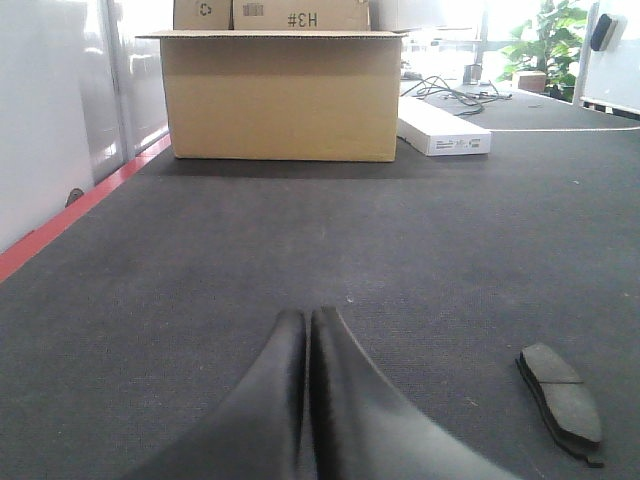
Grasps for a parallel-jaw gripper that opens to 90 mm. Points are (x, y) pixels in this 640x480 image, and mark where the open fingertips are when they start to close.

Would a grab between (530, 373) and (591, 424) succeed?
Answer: No

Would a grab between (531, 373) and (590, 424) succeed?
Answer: No

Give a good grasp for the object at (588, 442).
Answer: [[519, 395], [599, 398]]

